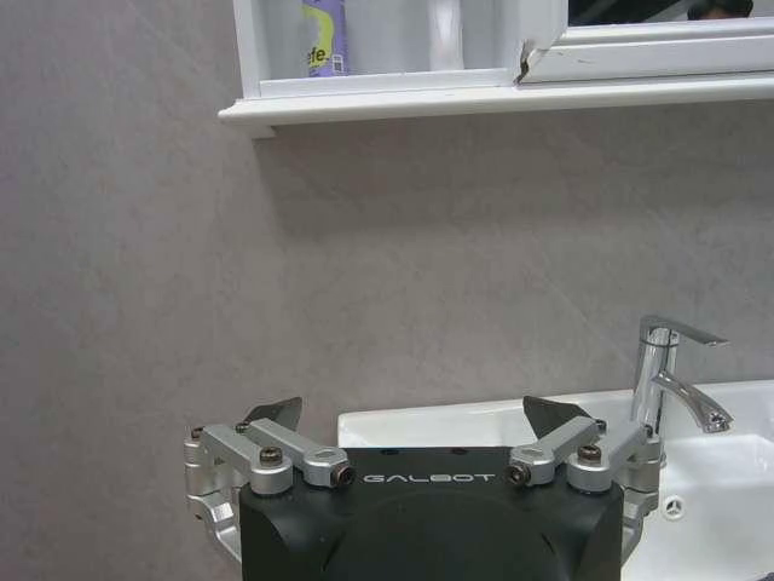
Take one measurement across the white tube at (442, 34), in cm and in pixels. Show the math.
Physical span ≈ 3.3 cm
Edge pixels: (430, 35), (461, 34)
Apparent span = √((461 - 430)² + (35 - 34)²) = 31 px
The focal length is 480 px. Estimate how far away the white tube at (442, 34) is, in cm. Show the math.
Depth = focal length · physical span / apparent span = 480 · 3.3 / 31 = 51.1 cm
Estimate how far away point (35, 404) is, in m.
0.636
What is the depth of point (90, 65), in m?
0.556
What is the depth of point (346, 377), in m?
0.644
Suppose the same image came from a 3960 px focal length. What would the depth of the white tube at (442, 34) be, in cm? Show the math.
Depth = focal length · physical span / apparent span = 3960 · 3.3 / 31 = 421.5 cm
